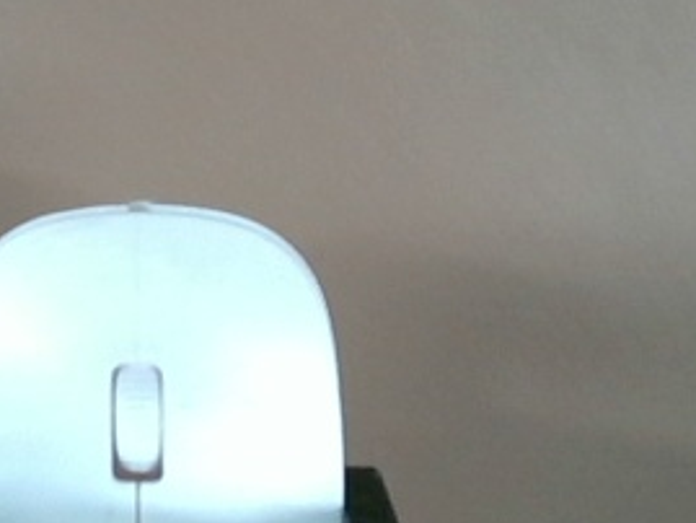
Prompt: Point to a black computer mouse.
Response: No black computer mouse visible

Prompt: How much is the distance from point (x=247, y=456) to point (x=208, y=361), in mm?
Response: 14 mm

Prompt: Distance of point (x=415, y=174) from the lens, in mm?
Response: 261 mm

